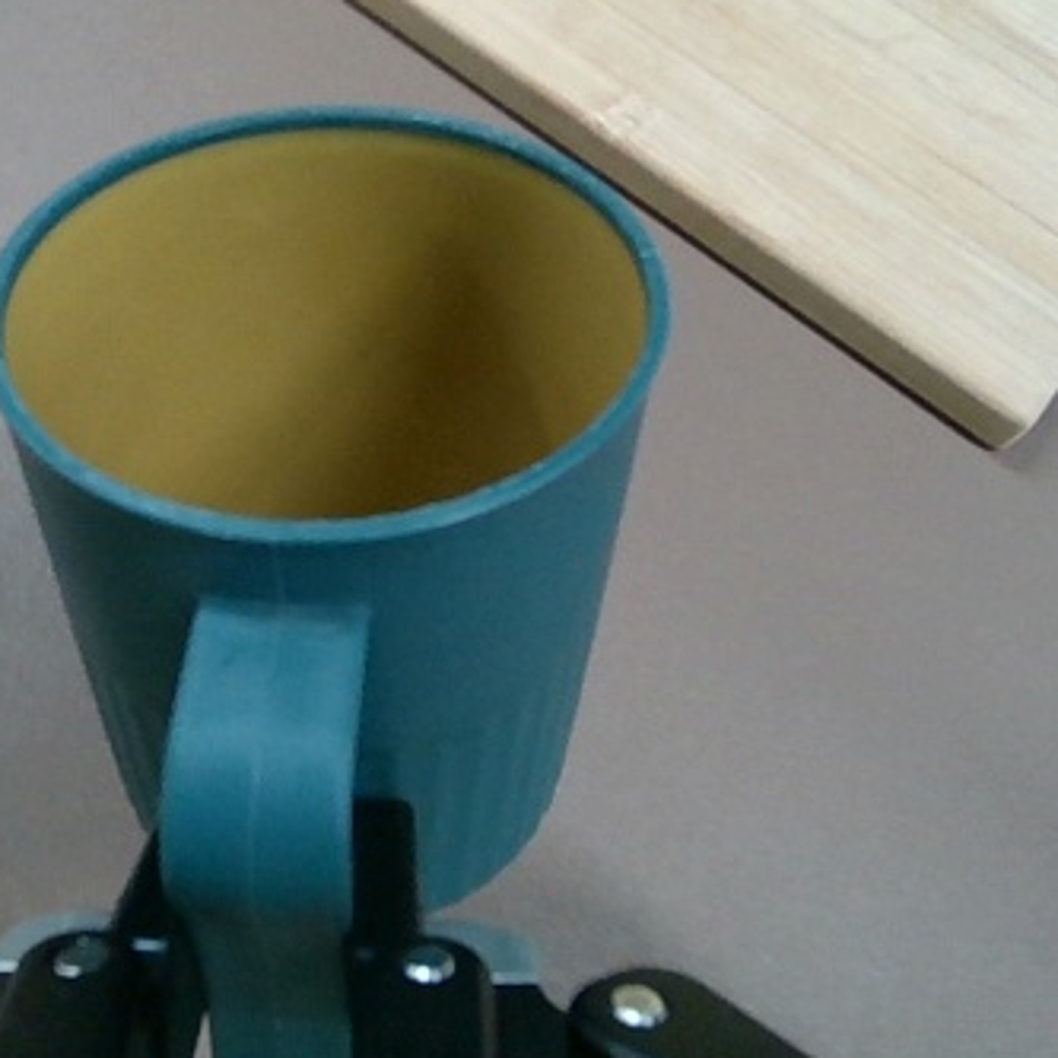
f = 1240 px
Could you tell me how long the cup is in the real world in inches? 4.5 inches
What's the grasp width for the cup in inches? 2.8 inches
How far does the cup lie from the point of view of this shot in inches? 7.9 inches
